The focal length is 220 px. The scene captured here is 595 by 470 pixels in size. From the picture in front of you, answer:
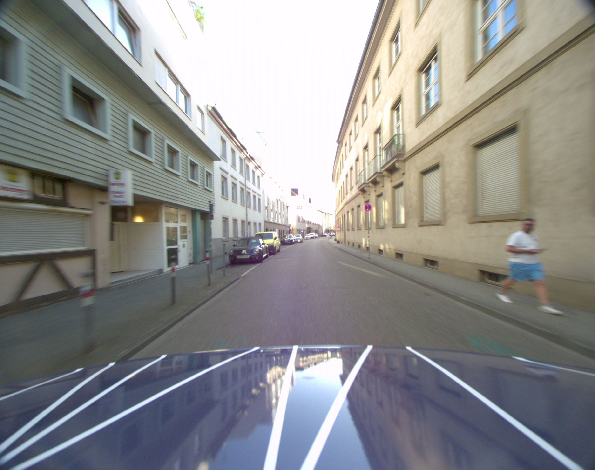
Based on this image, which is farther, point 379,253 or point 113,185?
point 379,253

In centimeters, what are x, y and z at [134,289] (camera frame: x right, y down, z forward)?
(-528, 178, 707)

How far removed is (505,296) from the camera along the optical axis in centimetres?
423

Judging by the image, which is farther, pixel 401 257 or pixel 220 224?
pixel 220 224

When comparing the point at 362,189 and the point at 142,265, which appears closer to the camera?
the point at 142,265

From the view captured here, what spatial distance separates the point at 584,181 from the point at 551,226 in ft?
2.94

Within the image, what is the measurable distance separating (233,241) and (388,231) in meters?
11.8

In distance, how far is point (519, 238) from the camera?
492cm

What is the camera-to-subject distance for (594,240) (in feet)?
12.1

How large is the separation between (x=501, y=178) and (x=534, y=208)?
1.30m

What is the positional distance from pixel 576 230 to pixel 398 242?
7328 mm

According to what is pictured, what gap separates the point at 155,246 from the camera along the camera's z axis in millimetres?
9205

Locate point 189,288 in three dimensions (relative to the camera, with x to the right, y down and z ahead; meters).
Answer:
(-3.51, 1.74, 7.05)

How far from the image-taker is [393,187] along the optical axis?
11732mm

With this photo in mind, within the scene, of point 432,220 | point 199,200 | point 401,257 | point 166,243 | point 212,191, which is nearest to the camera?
point 432,220

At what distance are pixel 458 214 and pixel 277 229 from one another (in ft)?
104

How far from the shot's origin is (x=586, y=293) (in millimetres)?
3792

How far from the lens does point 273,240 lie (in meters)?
17.4

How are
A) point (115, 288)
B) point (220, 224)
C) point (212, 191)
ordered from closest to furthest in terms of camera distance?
point (115, 288) → point (212, 191) → point (220, 224)

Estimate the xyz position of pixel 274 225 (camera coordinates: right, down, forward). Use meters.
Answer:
(-3.74, -1.57, 36.06)

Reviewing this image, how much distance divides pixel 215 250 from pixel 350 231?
580 inches

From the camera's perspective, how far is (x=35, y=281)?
4671mm

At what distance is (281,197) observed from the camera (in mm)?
42501
